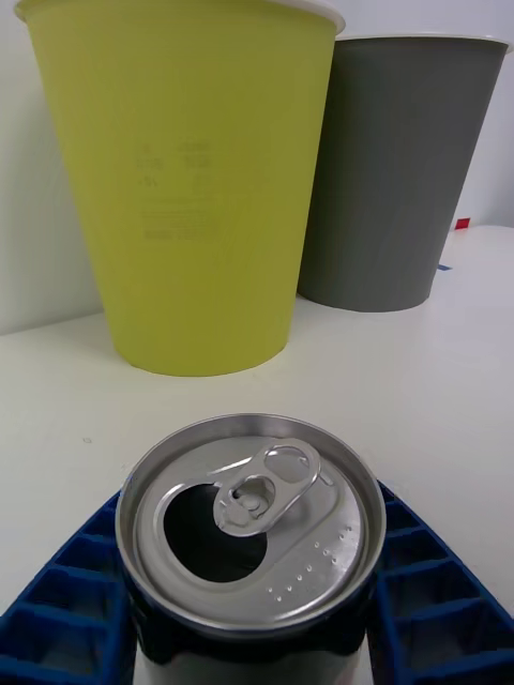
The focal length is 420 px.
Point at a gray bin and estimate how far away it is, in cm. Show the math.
Location: (398, 139)
Edge pixels: (381, 311), (423, 36)
Size in the image = sqrt((423 - 381)^2 + (311 - 36)^2) = 278 px
Real size: about 22.9 cm
Distance from the camera = focal length * real size / size in the image = 420 * 22.9 / 278 = 34.6 cm
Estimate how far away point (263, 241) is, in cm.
28.2
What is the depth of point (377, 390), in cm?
30.7
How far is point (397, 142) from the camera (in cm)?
34.7
